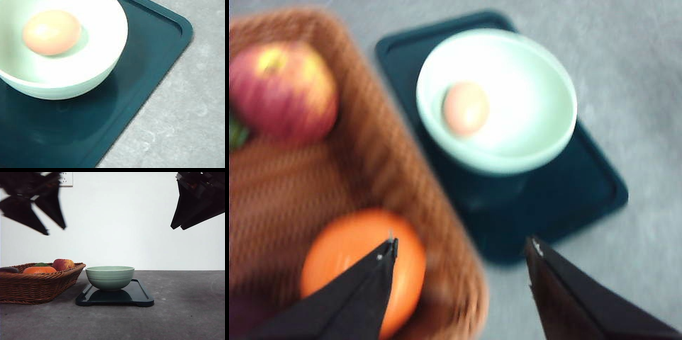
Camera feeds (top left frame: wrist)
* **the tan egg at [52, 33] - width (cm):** 6
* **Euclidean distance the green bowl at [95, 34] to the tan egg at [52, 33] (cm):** 5
